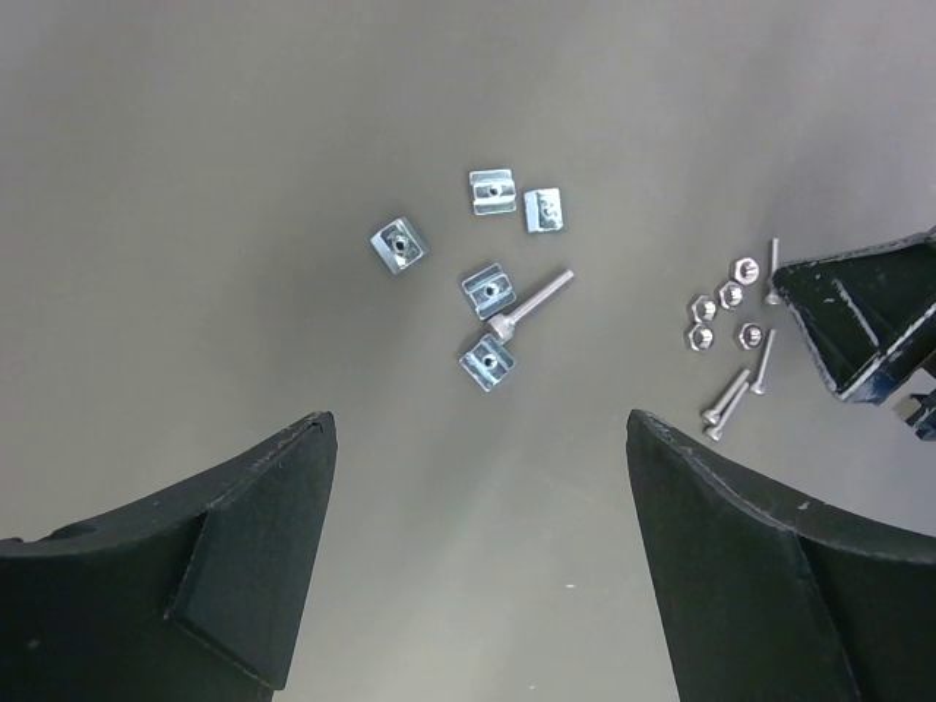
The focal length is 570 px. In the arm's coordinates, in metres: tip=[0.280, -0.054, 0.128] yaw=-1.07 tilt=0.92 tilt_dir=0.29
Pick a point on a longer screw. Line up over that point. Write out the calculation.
Longer screw: pixel (528, 303)
Where the gripper would land: (416, 399)
Gap right in the image ≈ 0.051 m
Gap up in the image ≈ 0.044 m
Image right, in the arm's axes = (cos(yaw), sin(yaw)) = (cos(-1.07), sin(-1.07)) = (0.480, -0.877)
Image up, in the arm's axes = (-sin(yaw), cos(yaw)) = (0.877, 0.480)
Move = gap right × image right + gap up × image up = 0.051 × (0.480, -0.877) + 0.044 × (0.877, 0.480) = (0.063, -0.024) m
Target = tip + move = (0.280, -0.054) + (0.063, -0.024) = (0.343, -0.078) m
Distance to move = √(0.063² + (-0.024)²) = 0.067 m
Lined up already (within 0.02 m)? 0.067 ≥ 0.02, so no
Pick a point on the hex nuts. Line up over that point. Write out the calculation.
Hex nuts: pixel (730, 294)
Where the gripper would land: (416, 399)
Gap right in the image ≈ 0.163 m
Gap up in the image ≈ 0.051 m
Image right, in the arm's axes = (cos(yaw), sin(yaw)) = (cos(-1.07), sin(-1.07)) = (0.480, -0.877)
Image up, in the arm's axes = (-sin(yaw), cos(yaw)) = (0.877, 0.480)
Move = gap right × image right + gap up × image up = 0.163 × (0.480, -0.877) + 0.051 × (0.877, 0.480) = (0.123, -0.118) m
Target = tip + move = (0.280, -0.054) + (0.123, -0.118) = (0.403, -0.172) m
Distance to move = √(0.123² + (-0.118)²) = 0.170 m
Lined up already (within 0.02 m)? 0.170 ≥ 0.02, so no
